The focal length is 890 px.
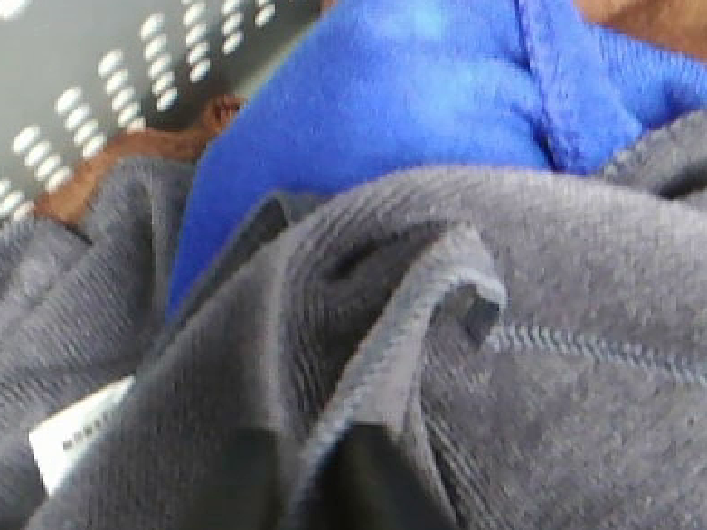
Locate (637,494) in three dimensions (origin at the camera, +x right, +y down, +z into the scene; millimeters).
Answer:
(47, 38, 151)

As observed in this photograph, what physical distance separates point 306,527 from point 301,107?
91mm

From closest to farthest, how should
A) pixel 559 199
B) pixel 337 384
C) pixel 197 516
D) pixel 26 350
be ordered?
pixel 197 516 < pixel 337 384 < pixel 559 199 < pixel 26 350

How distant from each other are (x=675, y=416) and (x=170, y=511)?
0.08 m

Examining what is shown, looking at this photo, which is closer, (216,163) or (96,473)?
(96,473)

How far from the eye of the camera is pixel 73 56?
145mm

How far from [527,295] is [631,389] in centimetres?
2.3

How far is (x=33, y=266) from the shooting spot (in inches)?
6.80

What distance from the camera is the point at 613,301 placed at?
0.472 feet

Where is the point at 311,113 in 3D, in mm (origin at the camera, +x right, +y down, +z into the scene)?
(-8, -29, 171)

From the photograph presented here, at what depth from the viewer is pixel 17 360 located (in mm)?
165

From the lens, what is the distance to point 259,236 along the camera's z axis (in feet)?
0.55

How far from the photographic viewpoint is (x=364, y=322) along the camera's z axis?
133mm

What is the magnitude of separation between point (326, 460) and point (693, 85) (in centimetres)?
11.5

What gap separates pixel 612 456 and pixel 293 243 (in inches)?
2.54

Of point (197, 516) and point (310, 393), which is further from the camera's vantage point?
point (310, 393)

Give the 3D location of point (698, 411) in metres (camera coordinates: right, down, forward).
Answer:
(0.055, 0.023, 0.148)

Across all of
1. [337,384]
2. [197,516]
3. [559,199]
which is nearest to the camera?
[197,516]

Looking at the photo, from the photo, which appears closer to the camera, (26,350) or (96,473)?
(96,473)

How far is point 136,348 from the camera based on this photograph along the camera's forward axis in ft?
0.56

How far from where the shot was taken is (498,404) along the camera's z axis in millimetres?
159

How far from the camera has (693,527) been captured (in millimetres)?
148

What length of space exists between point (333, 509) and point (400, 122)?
0.08 meters
